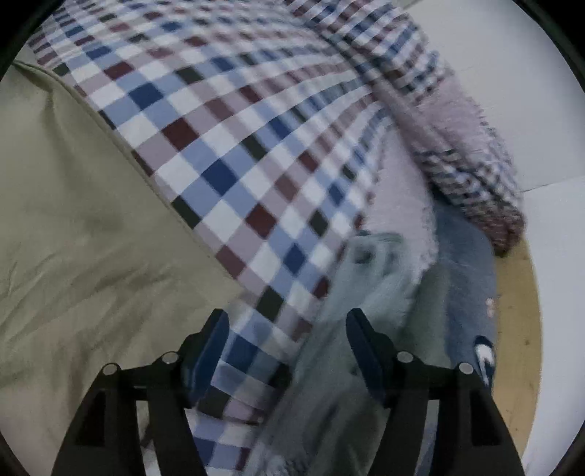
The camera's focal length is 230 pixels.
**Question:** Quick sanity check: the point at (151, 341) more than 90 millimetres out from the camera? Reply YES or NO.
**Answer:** YES

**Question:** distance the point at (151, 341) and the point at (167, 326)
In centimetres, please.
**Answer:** 1.5 centimetres

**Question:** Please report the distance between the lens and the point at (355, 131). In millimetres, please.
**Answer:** 322 millimetres

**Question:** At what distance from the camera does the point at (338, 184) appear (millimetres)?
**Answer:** 264 millimetres

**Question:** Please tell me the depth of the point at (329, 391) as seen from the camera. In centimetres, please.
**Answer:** 15.0 centimetres

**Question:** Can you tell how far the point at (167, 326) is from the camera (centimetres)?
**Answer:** 13.0 centimetres

